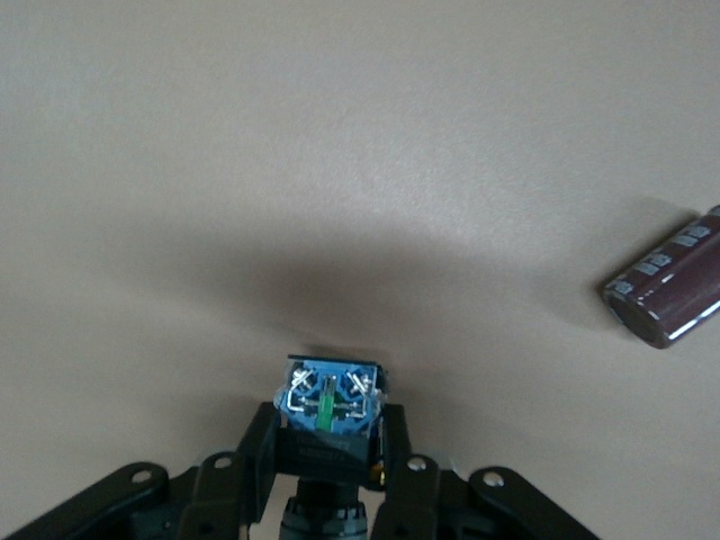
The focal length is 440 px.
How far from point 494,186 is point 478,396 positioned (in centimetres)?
8.6

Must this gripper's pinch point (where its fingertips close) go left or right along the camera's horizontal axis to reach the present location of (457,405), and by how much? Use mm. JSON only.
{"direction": "right", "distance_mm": 50}

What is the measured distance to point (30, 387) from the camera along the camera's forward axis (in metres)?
0.188

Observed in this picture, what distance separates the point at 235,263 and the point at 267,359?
42mm

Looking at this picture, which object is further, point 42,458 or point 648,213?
point 42,458

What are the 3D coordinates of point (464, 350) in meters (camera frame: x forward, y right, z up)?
(0.179, 0.042, -0.032)

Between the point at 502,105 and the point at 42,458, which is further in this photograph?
the point at 42,458

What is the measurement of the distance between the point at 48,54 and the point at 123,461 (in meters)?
0.173

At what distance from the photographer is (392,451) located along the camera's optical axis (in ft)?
0.412

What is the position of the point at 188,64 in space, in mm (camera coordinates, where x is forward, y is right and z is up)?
(172, -70, 83)

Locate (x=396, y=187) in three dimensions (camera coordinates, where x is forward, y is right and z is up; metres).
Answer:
(0.174, 0.013, 0.034)

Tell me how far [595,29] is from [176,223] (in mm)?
182

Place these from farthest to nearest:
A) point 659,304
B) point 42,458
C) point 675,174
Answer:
point 42,458 → point 675,174 → point 659,304

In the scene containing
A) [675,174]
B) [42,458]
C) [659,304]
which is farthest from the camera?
[42,458]

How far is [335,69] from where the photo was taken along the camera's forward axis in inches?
6.69

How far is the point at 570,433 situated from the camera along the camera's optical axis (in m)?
0.181

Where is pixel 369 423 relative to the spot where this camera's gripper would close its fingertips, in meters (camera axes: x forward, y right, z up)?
(-0.017, 0.013, 0.008)

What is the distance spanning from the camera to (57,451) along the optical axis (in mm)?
191

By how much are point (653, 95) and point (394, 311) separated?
13.1 centimetres

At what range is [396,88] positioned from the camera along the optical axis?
6.69 inches

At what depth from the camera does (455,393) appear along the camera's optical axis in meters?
0.181

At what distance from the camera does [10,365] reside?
0.188 metres

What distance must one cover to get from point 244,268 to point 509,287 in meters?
0.108

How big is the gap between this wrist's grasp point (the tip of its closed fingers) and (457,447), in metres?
0.056

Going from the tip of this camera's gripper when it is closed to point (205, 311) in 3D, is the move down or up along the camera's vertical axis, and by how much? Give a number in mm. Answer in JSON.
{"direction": "up", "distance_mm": 43}

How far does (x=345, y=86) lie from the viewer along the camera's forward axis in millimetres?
171
